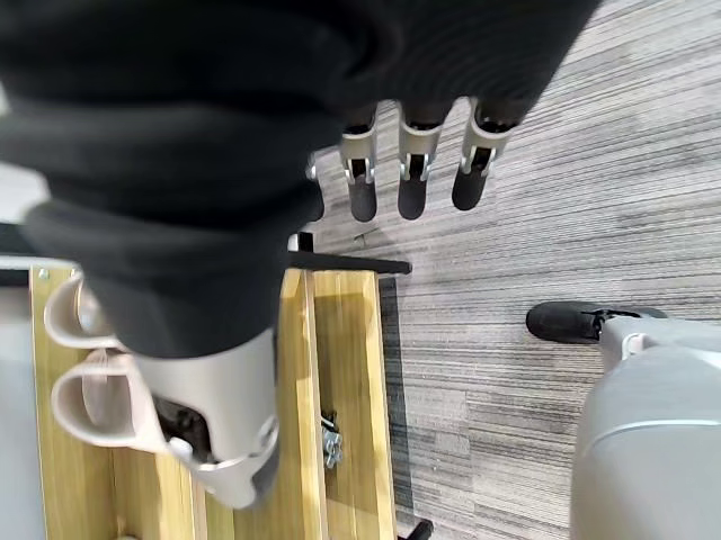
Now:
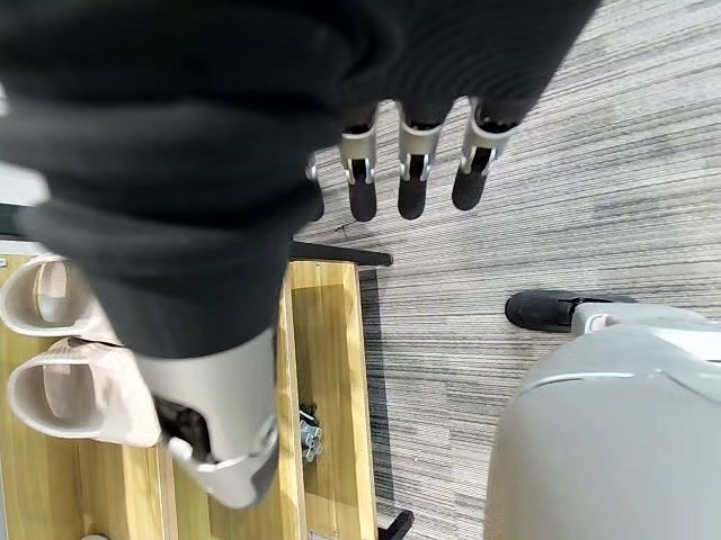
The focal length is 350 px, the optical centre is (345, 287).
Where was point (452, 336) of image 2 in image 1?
[471, 346]
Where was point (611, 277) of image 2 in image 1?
[636, 288]
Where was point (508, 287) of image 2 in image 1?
[529, 297]
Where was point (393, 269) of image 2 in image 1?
[412, 277]
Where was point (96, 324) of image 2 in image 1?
hidden
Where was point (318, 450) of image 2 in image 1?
[338, 457]
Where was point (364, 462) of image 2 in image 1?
[383, 470]
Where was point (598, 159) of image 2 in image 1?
[623, 167]
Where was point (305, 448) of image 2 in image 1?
[326, 455]
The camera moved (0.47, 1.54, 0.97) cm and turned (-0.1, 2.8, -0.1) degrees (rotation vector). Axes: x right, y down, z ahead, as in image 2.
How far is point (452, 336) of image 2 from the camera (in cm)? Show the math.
Same point in image 1: (471, 346)
Lens distortion: small
Corrected for the turn = (471, 346) rotated by (0.1, -2.8, 0.1) degrees = (452, 345)
Shift in y = 345 - 336 = 9 px, too small to triangulate
Depth by eye ≈ 65.4 cm
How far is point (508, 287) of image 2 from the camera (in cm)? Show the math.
Same point in image 1: (529, 297)
Lens distortion: small
Corrected for the turn = (529, 297) rotated by (0.1, -2.8, 0.1) degrees = (508, 296)
Shift in y = 296 - 287 = 9 px, too small to triangulate
Depth by eye ≈ 59.8 cm
